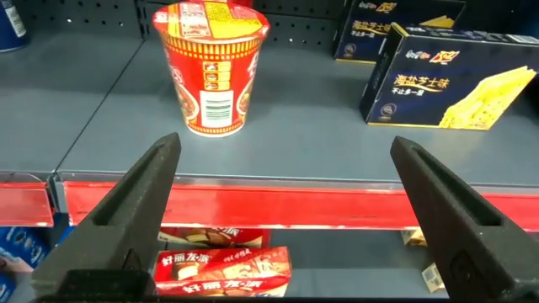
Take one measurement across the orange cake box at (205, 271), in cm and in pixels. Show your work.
Physical span ~ 23.1 cm
Edge pixels: (155, 271), (290, 271)
Span in pixels = 290 - 155 = 135 px
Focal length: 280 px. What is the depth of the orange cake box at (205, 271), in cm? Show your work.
Distance = focal length * physical span / span in pixels = 280 * 23.1 / 135 = 47.9 cm
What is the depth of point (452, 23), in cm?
44.1
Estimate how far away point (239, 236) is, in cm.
56.6
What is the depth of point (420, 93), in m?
0.298
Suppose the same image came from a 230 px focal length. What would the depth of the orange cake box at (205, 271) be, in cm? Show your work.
Distance = focal length * physical span / span in pixels = 230 * 23.1 / 135 = 39.4 cm
